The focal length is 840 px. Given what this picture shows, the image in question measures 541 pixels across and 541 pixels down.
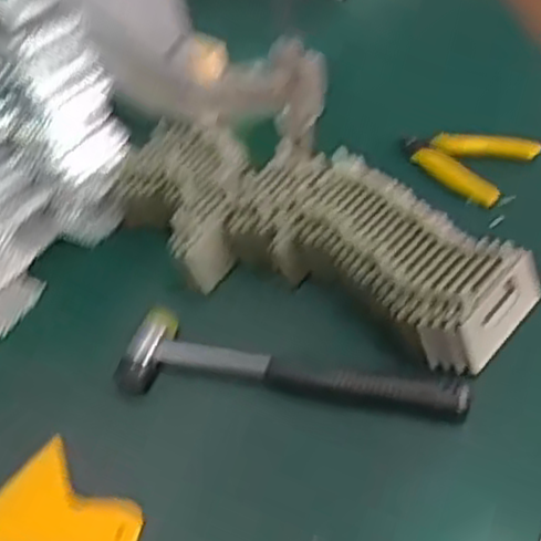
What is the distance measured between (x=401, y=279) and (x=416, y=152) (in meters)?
0.223

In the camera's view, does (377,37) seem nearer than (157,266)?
No

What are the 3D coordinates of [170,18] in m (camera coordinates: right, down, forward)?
(-0.034, -0.088, 0.305)

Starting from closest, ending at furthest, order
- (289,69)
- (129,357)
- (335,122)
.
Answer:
(289,69) → (129,357) → (335,122)

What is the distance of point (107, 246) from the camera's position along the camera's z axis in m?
0.705

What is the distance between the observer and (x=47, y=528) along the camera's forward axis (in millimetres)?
497

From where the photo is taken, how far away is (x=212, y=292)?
2.133 feet

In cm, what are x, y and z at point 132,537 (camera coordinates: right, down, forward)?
(-8.2, 15.8, 49.6)

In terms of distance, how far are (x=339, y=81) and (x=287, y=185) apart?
0.407 meters

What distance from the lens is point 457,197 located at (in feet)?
2.235

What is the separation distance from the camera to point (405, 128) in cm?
102.5

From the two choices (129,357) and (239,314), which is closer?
(129,357)

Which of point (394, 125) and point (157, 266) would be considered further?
point (394, 125)

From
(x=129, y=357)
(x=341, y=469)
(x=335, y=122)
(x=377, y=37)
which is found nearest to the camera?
(x=129, y=357)

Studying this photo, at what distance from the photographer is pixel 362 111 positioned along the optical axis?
3.388 feet

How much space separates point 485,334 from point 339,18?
0.527 meters

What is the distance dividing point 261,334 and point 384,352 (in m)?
0.105

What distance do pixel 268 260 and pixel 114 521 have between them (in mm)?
221

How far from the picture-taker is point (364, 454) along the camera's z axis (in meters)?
0.741

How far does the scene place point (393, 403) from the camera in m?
0.530

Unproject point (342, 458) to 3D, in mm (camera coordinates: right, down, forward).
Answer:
(65, 169, 742)

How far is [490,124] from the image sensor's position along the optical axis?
0.969 m

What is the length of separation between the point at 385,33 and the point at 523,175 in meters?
0.329
